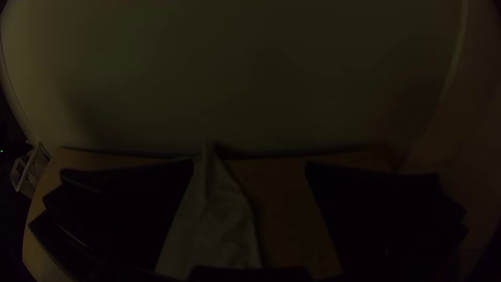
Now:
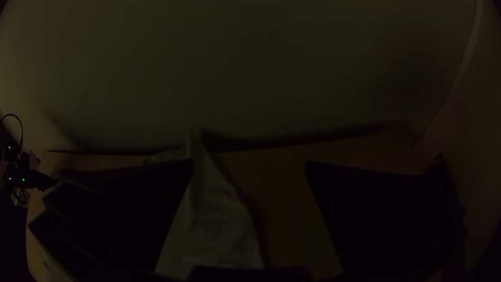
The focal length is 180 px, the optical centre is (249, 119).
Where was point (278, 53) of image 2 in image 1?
[277, 89]
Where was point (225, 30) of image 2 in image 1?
[241, 70]
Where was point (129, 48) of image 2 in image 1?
[168, 74]
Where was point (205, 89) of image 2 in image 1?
[223, 111]
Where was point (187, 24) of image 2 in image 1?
[215, 63]
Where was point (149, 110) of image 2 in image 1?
[175, 122]
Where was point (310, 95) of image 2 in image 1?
[300, 120]
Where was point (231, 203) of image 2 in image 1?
[235, 196]
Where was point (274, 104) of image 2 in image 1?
[273, 126]
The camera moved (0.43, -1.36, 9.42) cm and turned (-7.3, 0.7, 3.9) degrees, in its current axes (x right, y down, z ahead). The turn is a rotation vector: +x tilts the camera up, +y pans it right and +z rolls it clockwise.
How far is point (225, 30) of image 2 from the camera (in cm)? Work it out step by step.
In image 1: (241, 70)
Lens distortion: too large to triangulate
Depth by eye ≈ 19.1 cm
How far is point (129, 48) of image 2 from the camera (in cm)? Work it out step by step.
In image 1: (168, 74)
Lens distortion: too large to triangulate
Depth by eye ≈ 19.1 cm
